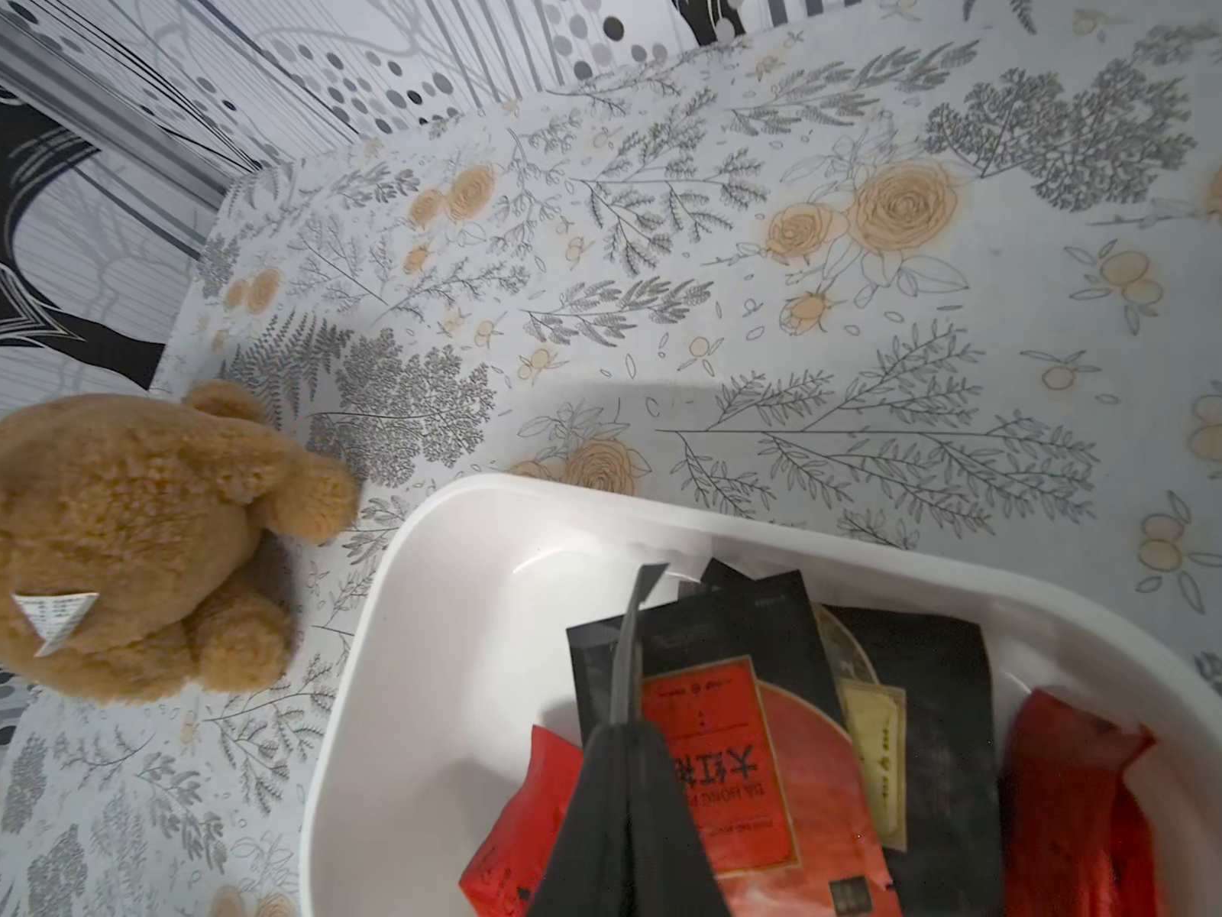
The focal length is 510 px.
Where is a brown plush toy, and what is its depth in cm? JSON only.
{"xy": [121, 498], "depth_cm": 21.6}
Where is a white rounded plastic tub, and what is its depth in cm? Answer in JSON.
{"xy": [512, 558], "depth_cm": 23.4}
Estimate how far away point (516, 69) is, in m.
0.34
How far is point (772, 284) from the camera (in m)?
0.23
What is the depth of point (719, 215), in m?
0.25
